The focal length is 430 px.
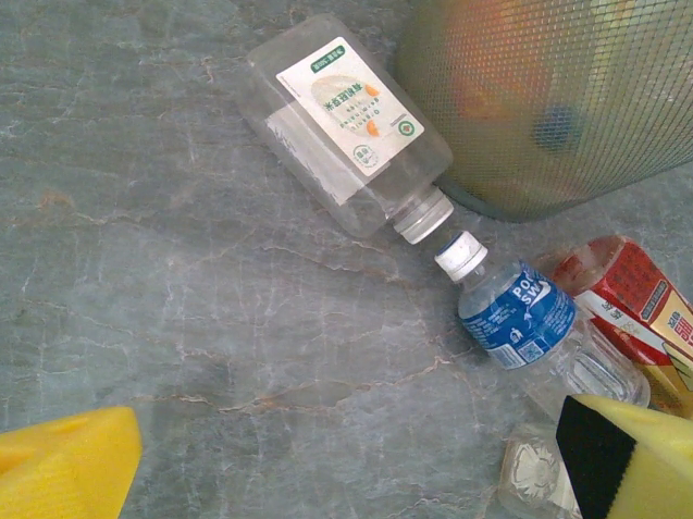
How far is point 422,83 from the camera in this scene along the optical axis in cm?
29.9

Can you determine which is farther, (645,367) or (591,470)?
(645,367)

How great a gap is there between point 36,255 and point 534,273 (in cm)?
30.9

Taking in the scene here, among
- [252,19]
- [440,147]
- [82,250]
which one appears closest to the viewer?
[82,250]

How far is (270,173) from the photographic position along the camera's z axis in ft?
1.002

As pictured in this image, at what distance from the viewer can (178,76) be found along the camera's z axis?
304 mm

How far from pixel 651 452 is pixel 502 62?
221 millimetres

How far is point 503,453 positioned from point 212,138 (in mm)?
302

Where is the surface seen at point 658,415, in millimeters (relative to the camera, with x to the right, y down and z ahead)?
(57, 28, 78)

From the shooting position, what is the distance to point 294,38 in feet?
0.916

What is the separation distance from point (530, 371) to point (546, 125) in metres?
0.154

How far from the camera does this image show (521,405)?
316 millimetres

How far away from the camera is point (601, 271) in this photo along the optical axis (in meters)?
0.295

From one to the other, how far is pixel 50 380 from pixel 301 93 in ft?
0.733

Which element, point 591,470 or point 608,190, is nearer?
point 591,470

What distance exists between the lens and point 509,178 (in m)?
0.294

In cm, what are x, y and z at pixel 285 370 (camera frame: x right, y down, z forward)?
(-3.9, 7.1, 27.3)

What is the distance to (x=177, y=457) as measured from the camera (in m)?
0.243

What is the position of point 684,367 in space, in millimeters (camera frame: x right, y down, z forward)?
(231, 73, 292)

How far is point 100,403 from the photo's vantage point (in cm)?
23.9

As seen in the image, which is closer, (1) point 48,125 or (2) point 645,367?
(1) point 48,125

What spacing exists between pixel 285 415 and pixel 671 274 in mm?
372

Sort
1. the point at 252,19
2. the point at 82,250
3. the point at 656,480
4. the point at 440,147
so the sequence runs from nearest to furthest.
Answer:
1. the point at 656,480
2. the point at 82,250
3. the point at 440,147
4. the point at 252,19
